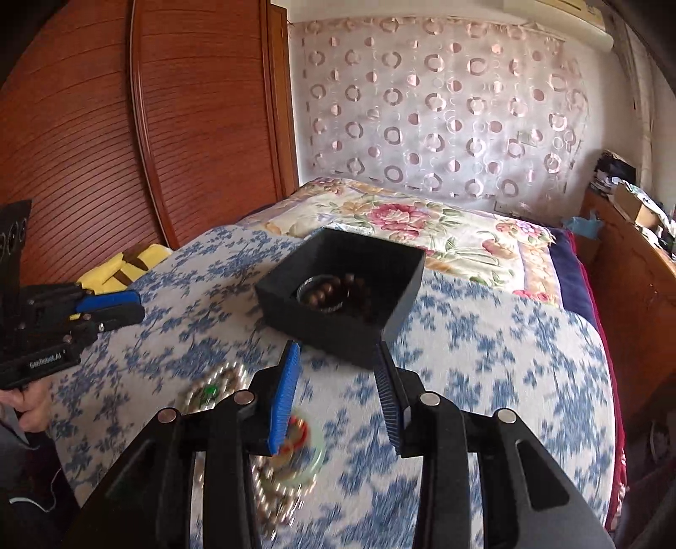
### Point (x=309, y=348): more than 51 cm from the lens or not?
No.

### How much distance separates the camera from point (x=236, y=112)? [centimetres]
91.8 cm.

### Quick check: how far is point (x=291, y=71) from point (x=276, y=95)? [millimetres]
1080 mm.

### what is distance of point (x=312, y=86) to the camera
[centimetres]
172.9 cm.

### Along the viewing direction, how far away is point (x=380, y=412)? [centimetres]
18.8 cm.

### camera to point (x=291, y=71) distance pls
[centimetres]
168.4 cm.

